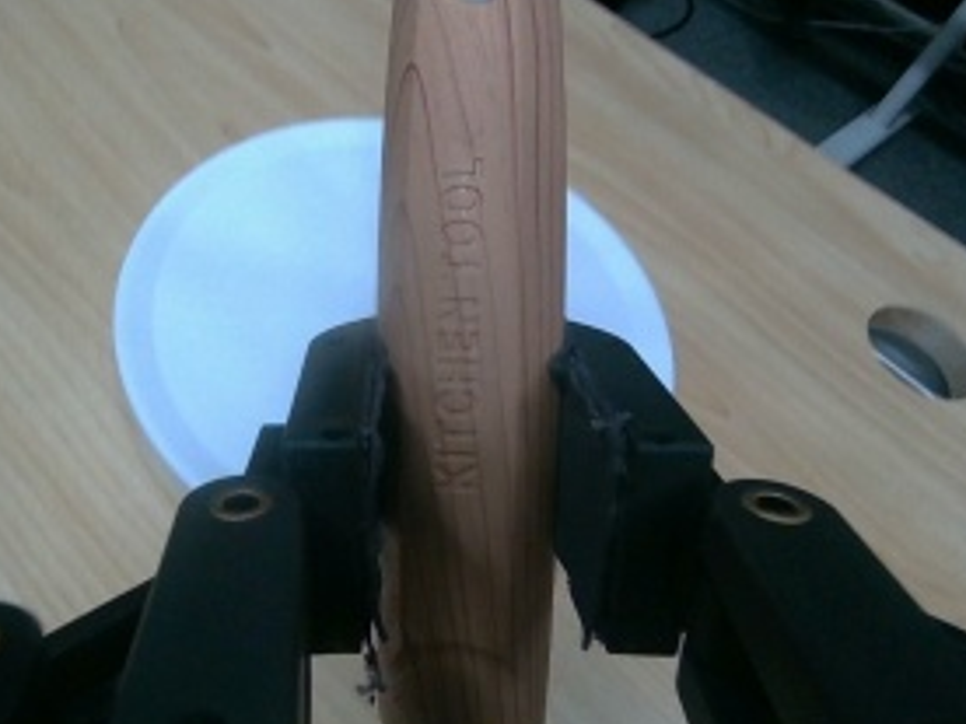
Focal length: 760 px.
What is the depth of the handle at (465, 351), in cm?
9.3
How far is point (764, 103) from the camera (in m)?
1.475
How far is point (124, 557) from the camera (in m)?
0.229
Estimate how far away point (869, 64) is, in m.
1.572
